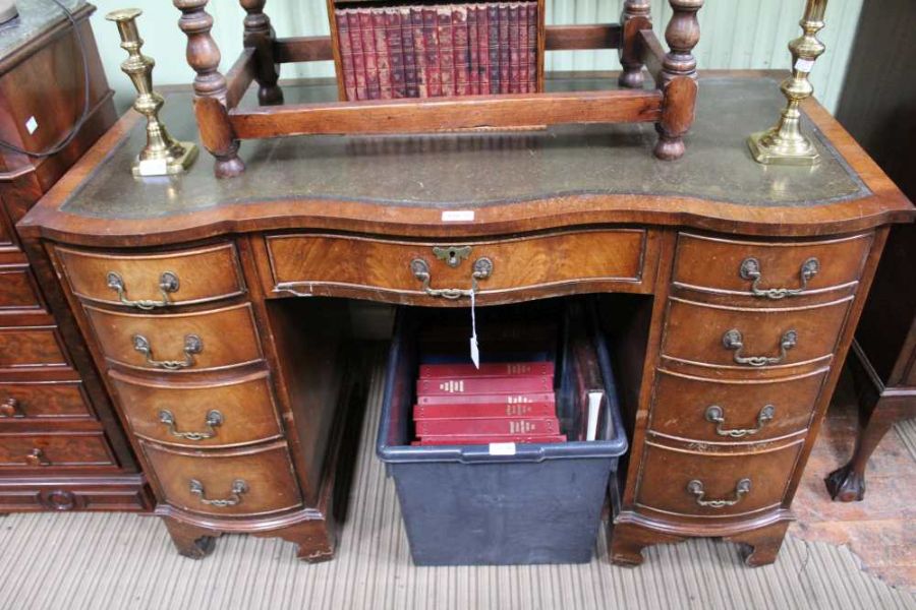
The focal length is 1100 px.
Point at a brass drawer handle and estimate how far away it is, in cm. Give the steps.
Position in the image: (777, 293)
Edge pixels: (742, 279), (816, 273)
Apparent span = √((816 − 742)² + (279 − 273)²) = 74 px
Real span ≈ 10.4 cm
Distance from the camera = focal length × real span / apparent span = 1100 × 10.4 / 74 = 154.6 cm
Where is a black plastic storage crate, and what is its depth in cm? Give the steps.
Position in the image: (499, 484)
Edge pixels: (383, 417), (600, 512)
Apparent span = √((600 − 383)² + (512 − 417)²) = 237 px
Real span ≈ 40.0 cm
Distance from the camera = focal length × real span / apparent span = 1100 × 40.0 / 237 = 185.7 cm
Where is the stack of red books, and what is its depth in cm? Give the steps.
Position in the image: (487, 404)
Edge pixels: (413, 408), (556, 404)
Apparent span = √((556 − 413)² + (408 − 404)²) = 143 px
Real span ≈ 24.7 cm
Distance from the camera = focal length × real span / apparent span = 1100 × 24.7 / 143 = 190.0 cm
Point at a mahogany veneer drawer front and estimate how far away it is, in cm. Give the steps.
Position in the image: (455, 262)
Edge pixels: (272, 265), (644, 256)
Apparent span = √((644 − 272)² + (265 − 256)²) = 372 px
Real span ≈ 53.4 cm
Distance from the camera = focal length × real span / apparent span = 1100 × 53.4 / 372 = 157.9 cm
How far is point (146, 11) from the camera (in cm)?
201.6
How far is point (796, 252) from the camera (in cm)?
152.6
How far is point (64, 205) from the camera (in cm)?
159.0
